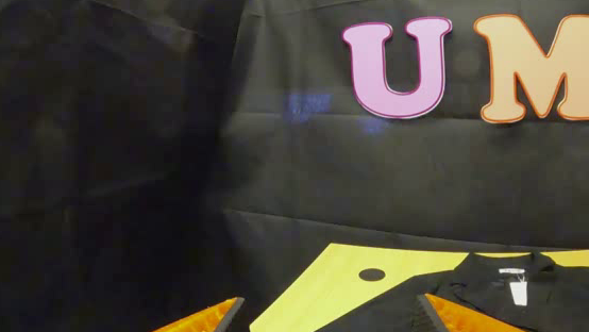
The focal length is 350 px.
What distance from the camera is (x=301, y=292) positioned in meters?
0.553

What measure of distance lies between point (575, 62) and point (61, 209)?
108.7 centimetres

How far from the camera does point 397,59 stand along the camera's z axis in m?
0.800

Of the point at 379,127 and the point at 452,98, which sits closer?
the point at 452,98

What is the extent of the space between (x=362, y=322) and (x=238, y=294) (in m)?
0.766

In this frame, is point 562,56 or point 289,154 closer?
point 562,56

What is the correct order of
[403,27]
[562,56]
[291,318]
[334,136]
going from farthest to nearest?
[334,136] → [403,27] → [562,56] → [291,318]

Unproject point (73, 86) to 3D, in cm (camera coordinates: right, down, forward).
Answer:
(-37.5, -13.9, 46.2)

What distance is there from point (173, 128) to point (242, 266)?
0.604 metres

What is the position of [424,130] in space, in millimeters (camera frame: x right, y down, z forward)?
(320, -97, 781)

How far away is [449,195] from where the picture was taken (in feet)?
2.509

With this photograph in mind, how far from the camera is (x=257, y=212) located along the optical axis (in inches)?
41.16

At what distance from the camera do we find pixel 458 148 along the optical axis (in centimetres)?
73.8

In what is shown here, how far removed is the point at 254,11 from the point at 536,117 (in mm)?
912

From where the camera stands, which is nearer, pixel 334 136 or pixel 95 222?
pixel 95 222

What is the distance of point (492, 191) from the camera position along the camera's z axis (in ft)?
2.303

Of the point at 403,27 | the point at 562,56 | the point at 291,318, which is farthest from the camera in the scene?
the point at 403,27

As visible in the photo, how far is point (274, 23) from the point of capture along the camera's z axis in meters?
1.006

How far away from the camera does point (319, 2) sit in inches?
35.77

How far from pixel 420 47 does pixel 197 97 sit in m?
0.591

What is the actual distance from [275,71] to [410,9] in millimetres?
458

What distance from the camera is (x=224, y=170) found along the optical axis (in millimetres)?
1023

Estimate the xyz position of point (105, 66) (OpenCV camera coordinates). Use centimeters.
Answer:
(-35.2, -19.5, 52.3)
